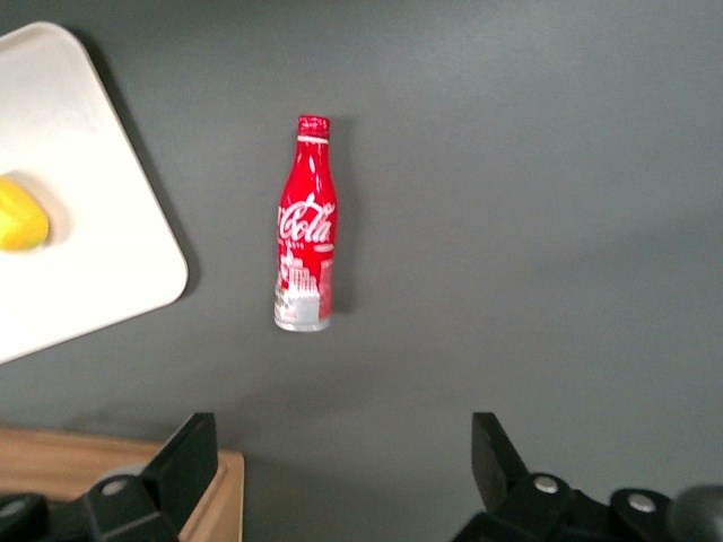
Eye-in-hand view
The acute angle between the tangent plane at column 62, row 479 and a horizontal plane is 90 degrees.
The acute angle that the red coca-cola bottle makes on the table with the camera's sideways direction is 86 degrees.
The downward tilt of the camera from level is 76 degrees.
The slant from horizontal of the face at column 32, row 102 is 0 degrees.
